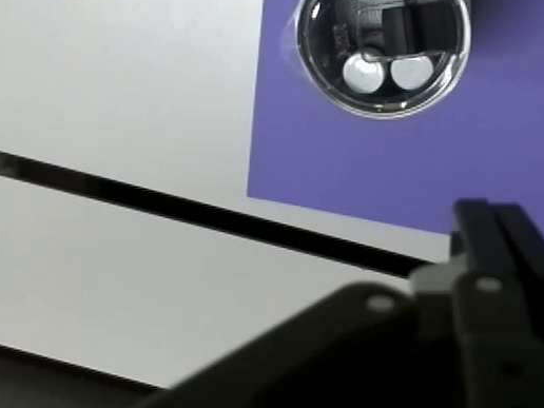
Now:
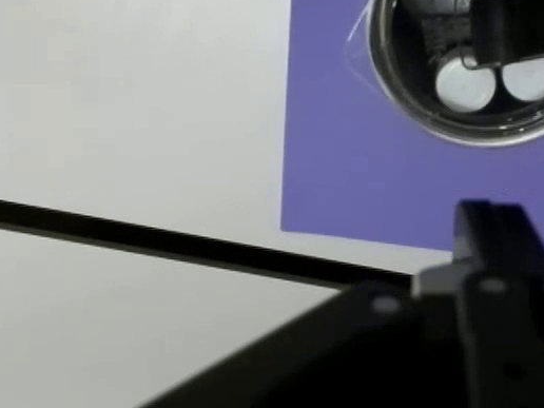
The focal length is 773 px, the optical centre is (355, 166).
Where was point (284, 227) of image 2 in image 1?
[250, 193]
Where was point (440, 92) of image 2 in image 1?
[345, 78]
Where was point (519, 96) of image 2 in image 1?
[401, 84]
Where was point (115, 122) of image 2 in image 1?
[124, 101]
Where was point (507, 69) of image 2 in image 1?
[394, 63]
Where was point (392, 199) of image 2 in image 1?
[334, 176]
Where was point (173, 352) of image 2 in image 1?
[156, 295]
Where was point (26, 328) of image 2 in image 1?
[41, 267]
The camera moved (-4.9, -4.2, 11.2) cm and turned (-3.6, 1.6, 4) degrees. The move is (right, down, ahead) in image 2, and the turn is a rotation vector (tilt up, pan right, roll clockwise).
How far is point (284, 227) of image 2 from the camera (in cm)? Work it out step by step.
Same point in image 1: (250, 193)
Lens distortion: small
With the camera's turn undone = (250, 193) rotated by (3.6, -1.6, -4) degrees = (228, 153)
Disparity in y = 153 - 227 = -74 px
Pixels from centre = 153 - 166 = -13 px
Depth = (focal length × move down - pixels from centre × move ahead) / disparity = (773 × (-4.2) - (-13) × 11.2) / (-74) = (-3246.6 - (-145.6)) / (-74) = -3101 / (-74) = 41.9 cm
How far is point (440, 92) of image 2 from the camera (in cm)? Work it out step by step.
Same point in image 1: (345, 78)
Lens distortion: small
With the camera's turn undone = (345, 78) rotated by (3.6, -1.6, -4) degrees = (315, 30)
Disparity in x = 315 - 440 = -125 px
Pixels from centre = 315 - 355 = -40 px
Depth = (focal length × move right - pixels from centre × move ahead) / disparity = (773 × (-4.9) - (-40) × 11.2) / (-125) = (-3787.7 - (-448)) / (-125) = -3339.7 / (-125) = 26.7 cm
